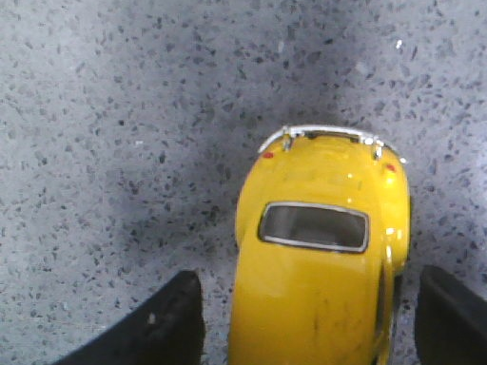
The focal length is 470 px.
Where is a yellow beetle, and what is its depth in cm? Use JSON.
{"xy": [321, 230], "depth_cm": 10.0}
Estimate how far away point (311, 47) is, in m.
0.13
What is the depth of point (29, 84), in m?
0.15
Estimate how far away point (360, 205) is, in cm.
10.3
